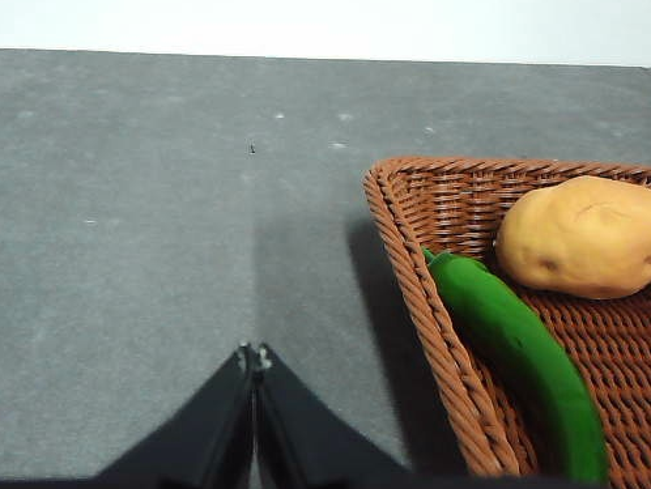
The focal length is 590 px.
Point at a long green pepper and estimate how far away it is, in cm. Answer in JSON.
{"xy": [503, 331], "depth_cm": 26.5}
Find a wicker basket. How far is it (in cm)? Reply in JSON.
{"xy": [441, 204], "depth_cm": 36.2}
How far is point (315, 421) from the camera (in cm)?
9.5
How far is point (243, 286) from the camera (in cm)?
34.8
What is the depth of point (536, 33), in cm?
73.0
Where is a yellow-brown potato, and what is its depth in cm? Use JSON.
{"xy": [582, 237], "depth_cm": 29.6}
